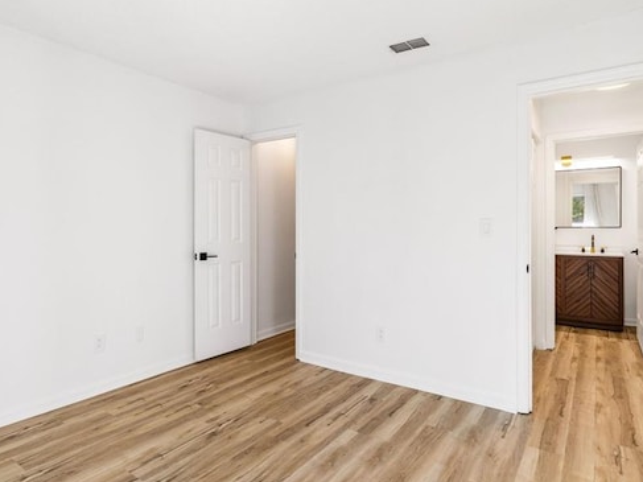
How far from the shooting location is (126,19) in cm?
254

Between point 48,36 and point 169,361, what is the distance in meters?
2.57

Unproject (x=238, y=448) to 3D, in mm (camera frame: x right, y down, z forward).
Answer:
(-463, 1157, 2377)

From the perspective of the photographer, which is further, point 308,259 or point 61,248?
point 308,259

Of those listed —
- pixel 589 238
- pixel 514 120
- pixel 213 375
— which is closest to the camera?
pixel 514 120

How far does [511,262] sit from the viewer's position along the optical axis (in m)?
2.84

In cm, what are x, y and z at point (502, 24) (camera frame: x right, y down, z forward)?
(110, -131, 256)

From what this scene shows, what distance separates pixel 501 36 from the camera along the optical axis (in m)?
2.72

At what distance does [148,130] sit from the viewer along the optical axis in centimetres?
348

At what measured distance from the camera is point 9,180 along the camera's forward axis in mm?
2685

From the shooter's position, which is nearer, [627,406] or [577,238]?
[627,406]

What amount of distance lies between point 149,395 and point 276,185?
2.62 meters

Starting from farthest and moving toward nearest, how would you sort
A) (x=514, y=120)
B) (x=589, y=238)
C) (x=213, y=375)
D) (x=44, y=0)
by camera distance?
(x=589, y=238), (x=213, y=375), (x=514, y=120), (x=44, y=0)

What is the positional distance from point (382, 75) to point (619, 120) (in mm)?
2195

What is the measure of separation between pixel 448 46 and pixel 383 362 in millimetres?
2402

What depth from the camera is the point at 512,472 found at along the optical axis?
6.91 ft

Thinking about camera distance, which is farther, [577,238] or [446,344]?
[577,238]

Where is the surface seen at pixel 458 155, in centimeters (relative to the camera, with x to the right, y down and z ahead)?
(99, -62, 304)

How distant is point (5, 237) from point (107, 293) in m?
0.78

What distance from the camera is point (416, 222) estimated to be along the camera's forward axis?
10.7 ft

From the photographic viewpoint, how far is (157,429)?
2600mm

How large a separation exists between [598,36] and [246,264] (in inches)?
131

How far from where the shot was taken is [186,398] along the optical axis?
121 inches
